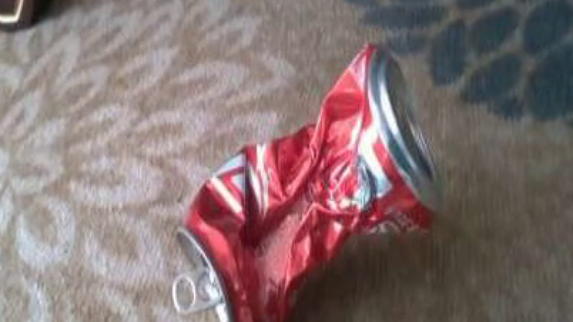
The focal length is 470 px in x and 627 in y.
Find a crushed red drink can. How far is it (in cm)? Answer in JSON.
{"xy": [308, 218], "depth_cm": 17.9}
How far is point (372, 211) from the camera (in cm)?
16.7
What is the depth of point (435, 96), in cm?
29.3
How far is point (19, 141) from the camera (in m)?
0.341
